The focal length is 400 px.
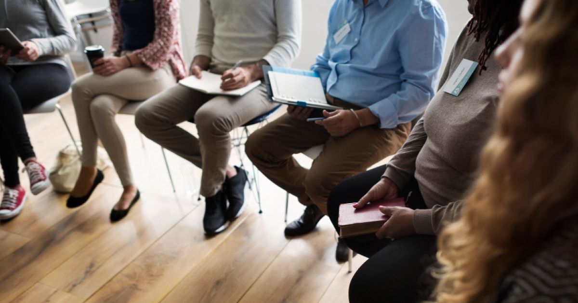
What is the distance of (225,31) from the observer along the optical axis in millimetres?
1950

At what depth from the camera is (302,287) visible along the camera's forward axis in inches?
61.4

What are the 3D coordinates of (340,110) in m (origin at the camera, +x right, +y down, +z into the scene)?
(0.18, -0.14, 1.43)

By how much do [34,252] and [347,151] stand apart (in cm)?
150

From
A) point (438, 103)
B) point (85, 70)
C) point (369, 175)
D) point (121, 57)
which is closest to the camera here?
point (438, 103)

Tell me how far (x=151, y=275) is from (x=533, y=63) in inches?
62.8

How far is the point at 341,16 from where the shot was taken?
163 cm

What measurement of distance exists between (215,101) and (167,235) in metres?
0.68

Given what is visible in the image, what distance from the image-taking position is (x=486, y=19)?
102 centimetres

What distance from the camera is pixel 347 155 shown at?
142 centimetres

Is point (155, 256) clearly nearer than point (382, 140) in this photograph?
No

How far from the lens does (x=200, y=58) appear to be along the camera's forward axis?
6.68 ft

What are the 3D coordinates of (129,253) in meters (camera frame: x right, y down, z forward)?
(-0.71, 0.45, 1.80)

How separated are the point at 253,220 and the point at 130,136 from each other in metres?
1.39

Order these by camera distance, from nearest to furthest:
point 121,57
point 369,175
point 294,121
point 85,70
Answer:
point 369,175
point 294,121
point 121,57
point 85,70

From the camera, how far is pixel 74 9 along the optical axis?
331 centimetres

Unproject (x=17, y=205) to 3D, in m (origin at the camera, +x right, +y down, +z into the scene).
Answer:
(-1.41, 0.28, 2.10)

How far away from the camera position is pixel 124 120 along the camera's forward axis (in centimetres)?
316

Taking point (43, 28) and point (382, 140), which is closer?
point (382, 140)

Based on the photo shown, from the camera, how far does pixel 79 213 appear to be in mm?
2088

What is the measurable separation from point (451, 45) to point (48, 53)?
2271mm

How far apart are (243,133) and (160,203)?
0.84m

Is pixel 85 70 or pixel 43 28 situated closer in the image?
pixel 43 28
